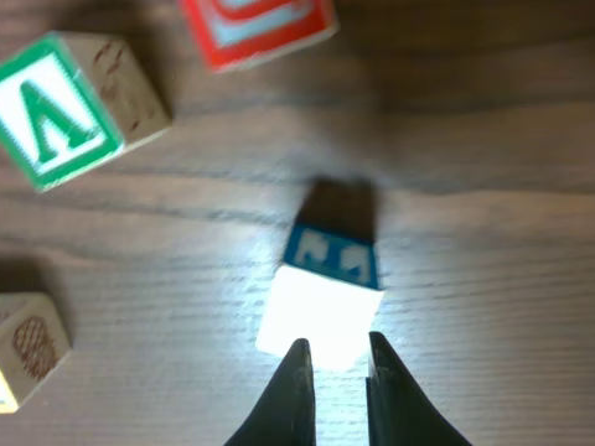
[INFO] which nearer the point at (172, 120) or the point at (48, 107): point at (48, 107)
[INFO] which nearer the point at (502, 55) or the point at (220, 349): point at (502, 55)
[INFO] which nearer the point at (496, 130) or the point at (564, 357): point at (496, 130)
